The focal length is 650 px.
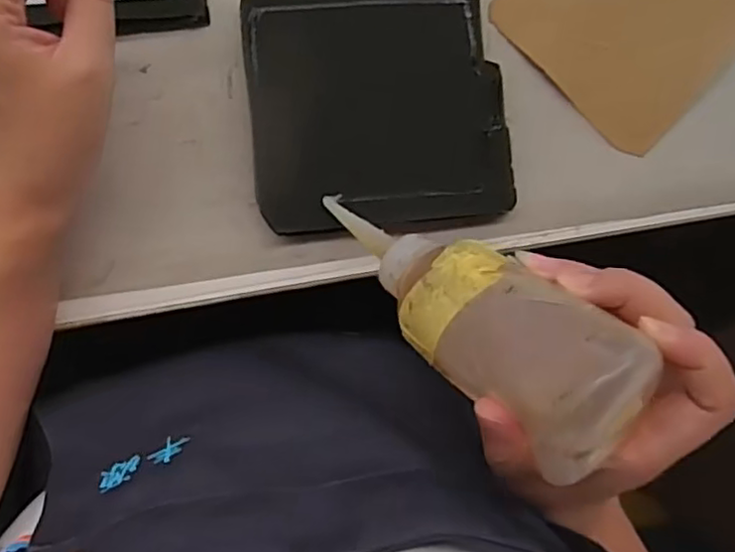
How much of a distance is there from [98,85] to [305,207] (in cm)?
12.1

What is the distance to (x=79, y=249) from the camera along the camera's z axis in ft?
1.090

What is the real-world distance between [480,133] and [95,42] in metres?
0.197

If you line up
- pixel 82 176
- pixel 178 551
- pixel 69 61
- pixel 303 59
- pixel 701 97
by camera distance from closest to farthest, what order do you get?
pixel 178 551 → pixel 69 61 → pixel 82 176 → pixel 303 59 → pixel 701 97

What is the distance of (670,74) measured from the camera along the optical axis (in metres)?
0.371

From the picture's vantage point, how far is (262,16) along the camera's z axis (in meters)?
0.325

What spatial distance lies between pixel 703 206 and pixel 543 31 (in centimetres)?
14.2

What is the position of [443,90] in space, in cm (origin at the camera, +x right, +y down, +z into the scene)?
(4.1, -10.0, 34.4)

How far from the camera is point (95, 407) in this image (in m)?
0.325

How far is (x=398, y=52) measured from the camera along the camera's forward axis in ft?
1.115

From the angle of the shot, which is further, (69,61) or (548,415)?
(69,61)

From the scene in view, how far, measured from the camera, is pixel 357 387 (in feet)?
0.998

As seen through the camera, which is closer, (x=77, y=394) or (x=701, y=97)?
(x=77, y=394)

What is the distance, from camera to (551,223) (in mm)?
375

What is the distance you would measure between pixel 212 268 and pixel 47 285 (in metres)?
0.081

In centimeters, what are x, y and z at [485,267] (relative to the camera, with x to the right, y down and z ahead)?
(4.8, -0.4, 26.4)

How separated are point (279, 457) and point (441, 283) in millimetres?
95

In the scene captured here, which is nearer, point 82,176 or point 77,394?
point 82,176

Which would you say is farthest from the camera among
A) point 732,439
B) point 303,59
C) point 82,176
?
point 732,439

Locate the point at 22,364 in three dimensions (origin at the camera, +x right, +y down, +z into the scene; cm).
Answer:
(-16.7, 4.2, 31.6)

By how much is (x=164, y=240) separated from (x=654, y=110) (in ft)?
0.940

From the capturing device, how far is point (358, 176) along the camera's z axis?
1.140 feet

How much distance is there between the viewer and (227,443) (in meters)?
0.273
